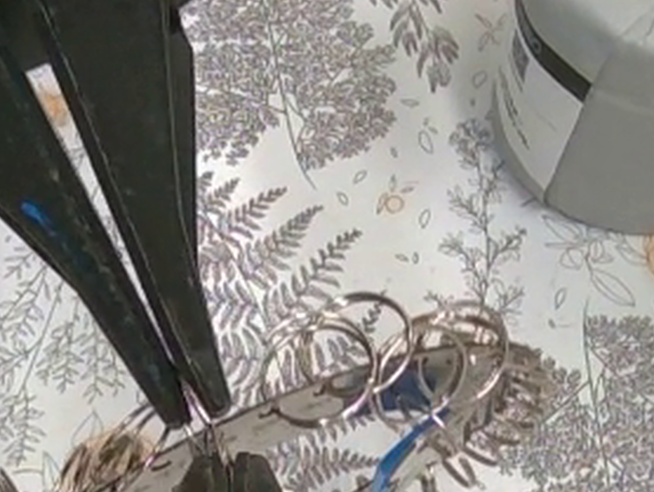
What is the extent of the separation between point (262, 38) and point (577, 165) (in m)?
0.161

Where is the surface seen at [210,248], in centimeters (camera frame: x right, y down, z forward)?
(-4.9, 0.1, 38.8)

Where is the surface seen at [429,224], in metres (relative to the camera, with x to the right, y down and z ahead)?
(0.041, -0.008, 0.389)

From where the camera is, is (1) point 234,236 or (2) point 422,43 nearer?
(1) point 234,236

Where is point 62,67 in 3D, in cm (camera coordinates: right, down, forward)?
(-3.7, -2.5, 13.0)

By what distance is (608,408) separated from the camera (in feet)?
1.156

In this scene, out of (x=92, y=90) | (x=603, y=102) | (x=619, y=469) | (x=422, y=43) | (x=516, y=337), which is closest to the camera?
(x=92, y=90)

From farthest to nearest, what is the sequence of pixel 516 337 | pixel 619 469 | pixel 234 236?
pixel 234 236
pixel 516 337
pixel 619 469

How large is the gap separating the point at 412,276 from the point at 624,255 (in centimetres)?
8.4

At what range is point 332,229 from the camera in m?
0.389

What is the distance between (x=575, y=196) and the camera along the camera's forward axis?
0.367 meters

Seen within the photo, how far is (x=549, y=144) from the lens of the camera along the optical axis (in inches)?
13.71

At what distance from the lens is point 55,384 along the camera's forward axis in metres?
0.363

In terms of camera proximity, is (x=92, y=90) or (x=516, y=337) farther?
(x=516, y=337)

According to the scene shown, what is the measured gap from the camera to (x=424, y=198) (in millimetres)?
394

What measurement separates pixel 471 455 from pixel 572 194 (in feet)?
0.350

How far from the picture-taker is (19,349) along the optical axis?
371 millimetres

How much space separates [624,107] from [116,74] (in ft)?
0.718

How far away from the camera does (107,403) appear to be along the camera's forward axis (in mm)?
358

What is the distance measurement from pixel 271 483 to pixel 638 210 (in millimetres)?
274

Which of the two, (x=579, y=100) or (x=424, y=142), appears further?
(x=424, y=142)

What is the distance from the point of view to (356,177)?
0.399m

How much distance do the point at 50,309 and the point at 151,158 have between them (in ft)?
0.847
